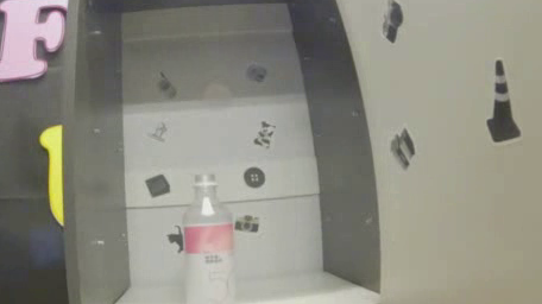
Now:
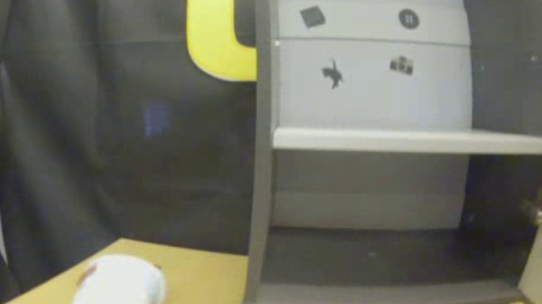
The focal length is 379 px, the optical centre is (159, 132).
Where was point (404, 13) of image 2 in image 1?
[250, 172]
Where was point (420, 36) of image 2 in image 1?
[265, 193]
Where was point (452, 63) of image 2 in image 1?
[300, 214]
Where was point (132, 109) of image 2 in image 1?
[0, 260]
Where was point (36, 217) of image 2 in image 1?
out of view
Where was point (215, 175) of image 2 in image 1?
out of view
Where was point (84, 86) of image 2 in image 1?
out of view
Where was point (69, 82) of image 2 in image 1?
out of view
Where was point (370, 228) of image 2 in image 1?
out of view
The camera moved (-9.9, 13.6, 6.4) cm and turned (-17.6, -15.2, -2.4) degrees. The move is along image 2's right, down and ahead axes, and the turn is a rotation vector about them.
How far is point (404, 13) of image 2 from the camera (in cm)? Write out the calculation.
Same point in image 1: (250, 172)
Lens distortion: too large to triangulate
Depth by eye ≈ 56.0 cm
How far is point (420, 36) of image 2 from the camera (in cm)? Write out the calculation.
Same point in image 1: (265, 193)
Lens distortion: too large to triangulate
Depth by eye ≈ 55.1 cm
